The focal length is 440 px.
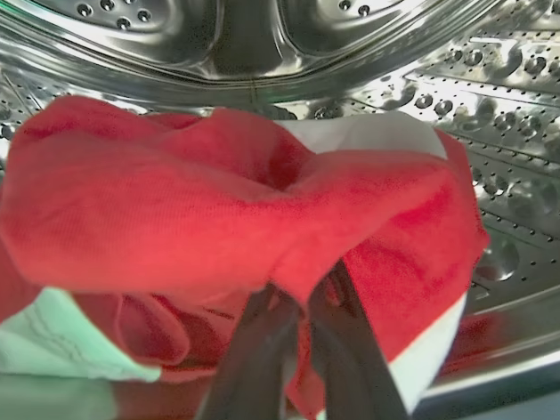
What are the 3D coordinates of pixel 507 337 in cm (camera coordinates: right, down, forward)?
(7.5, 4.2, 14.2)

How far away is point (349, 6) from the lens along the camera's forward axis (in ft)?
1.045

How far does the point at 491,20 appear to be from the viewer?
11.39 inches

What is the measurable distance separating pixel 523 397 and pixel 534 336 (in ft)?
0.063

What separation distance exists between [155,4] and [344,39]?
0.146 metres

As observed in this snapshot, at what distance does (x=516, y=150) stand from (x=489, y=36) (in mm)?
91

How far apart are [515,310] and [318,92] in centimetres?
25.6

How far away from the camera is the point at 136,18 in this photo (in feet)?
1.045

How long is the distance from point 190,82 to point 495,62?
238 mm

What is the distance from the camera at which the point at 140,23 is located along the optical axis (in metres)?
0.322

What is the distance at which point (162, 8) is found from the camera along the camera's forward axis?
0.313 metres

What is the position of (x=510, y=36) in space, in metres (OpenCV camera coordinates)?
(0.156, -0.118, 0.276)

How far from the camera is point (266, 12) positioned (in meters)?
0.315

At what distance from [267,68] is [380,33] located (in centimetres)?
9.8

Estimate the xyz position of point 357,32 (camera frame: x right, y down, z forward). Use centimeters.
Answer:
(6.1, -14.2, 33.6)

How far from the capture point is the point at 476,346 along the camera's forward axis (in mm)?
144

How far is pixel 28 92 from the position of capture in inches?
11.53

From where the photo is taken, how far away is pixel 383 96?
336mm
